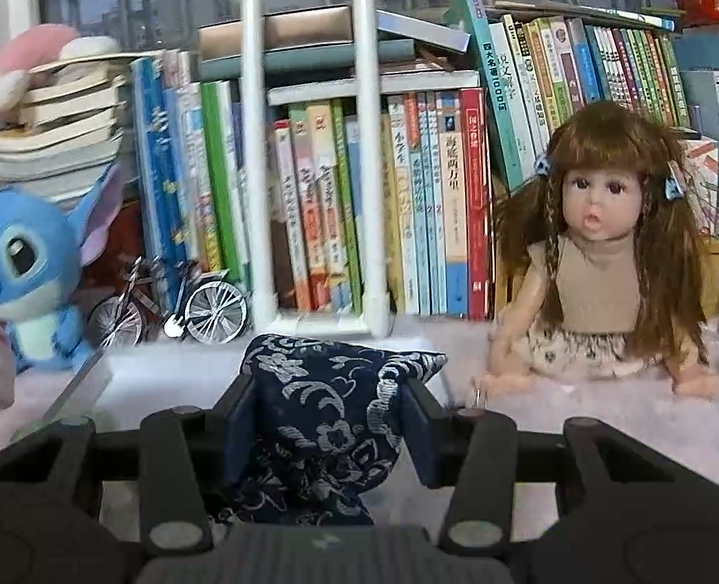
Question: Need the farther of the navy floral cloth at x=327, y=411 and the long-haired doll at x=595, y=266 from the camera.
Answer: The long-haired doll.

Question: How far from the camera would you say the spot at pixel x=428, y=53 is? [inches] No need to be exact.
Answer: 17in.

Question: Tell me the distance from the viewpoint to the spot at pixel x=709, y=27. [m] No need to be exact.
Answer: 0.41m.

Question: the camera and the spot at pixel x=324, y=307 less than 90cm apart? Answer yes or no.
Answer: Yes.

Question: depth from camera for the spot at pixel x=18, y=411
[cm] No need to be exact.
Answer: 38cm.

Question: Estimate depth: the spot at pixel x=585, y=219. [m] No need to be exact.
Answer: 0.35m.

